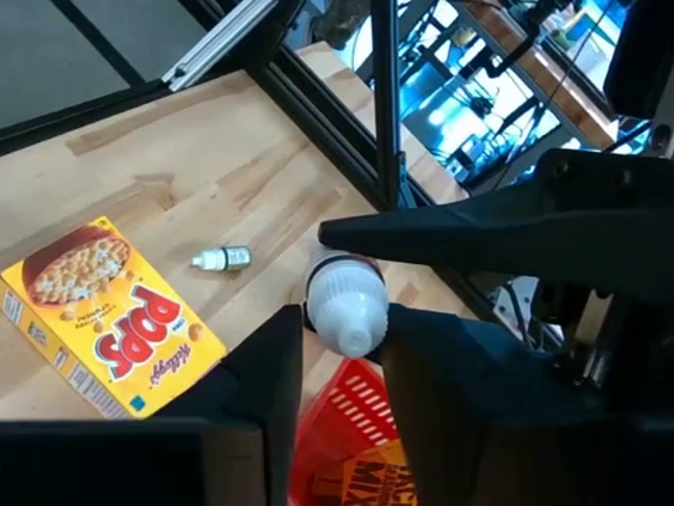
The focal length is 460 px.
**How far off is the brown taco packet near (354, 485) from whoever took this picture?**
Approx. 11.8 in.

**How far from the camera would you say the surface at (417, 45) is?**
Approx. 107.2 in.

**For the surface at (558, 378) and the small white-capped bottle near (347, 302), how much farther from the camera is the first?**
Approx. 1.7 in.

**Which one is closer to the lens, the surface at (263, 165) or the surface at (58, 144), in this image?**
The surface at (58, 144).

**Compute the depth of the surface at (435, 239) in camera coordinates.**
Approx. 4.5 in.

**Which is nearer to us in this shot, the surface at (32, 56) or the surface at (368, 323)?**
The surface at (368, 323).

